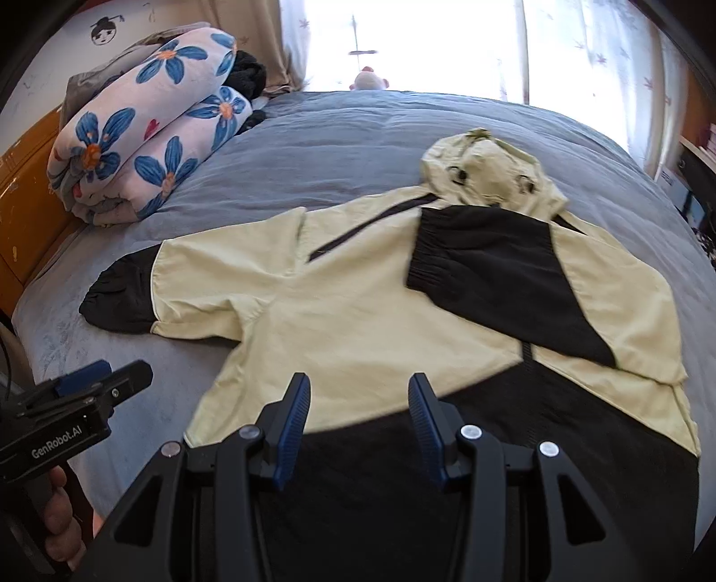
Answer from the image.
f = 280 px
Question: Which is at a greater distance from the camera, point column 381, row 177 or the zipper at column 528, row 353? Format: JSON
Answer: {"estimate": "point column 381, row 177"}

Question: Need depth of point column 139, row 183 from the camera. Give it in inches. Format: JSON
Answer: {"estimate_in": 17}

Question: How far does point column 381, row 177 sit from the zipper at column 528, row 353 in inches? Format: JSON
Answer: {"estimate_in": 14}

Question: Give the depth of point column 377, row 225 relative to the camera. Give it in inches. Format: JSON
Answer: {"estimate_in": 12}

